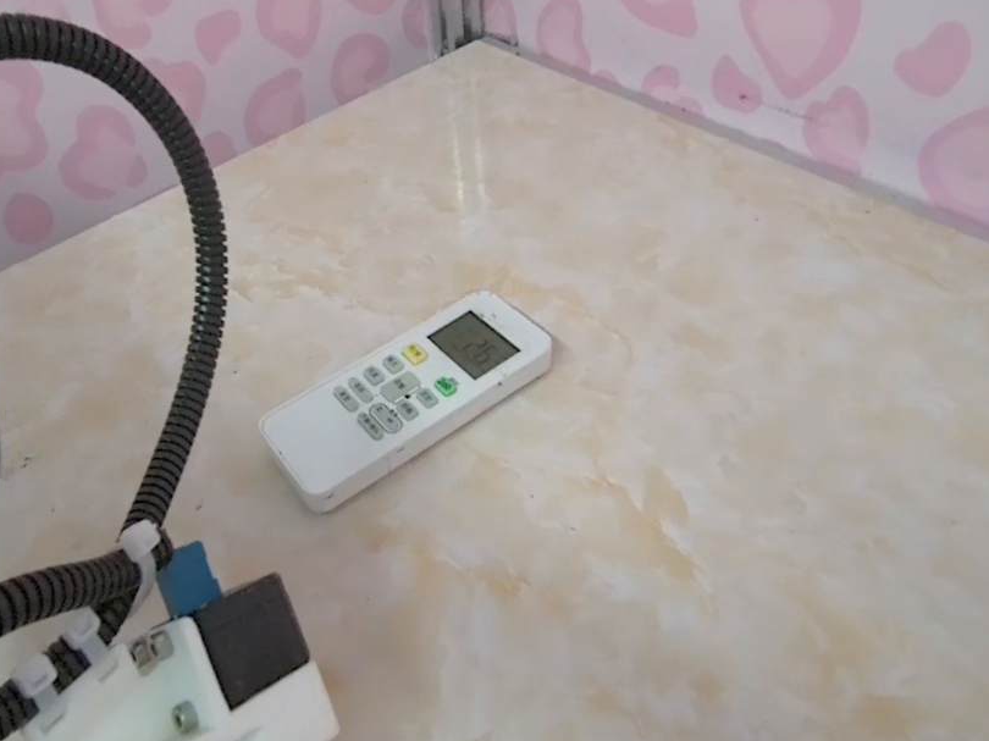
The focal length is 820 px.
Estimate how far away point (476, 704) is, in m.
0.278
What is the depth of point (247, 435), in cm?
38.2
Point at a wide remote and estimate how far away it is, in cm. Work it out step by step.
Position in the image: (425, 382)
Opposite edges: (284, 471), (528, 317)
Size in pixels = √((528 − 284)² + (471 − 317)²) = 289 px
Actual size ≈ 13.2 cm
Distance from the camera = focal length × actual size / size in pixels = 820 × 13.2 / 289 = 37.5 cm
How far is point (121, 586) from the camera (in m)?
0.205
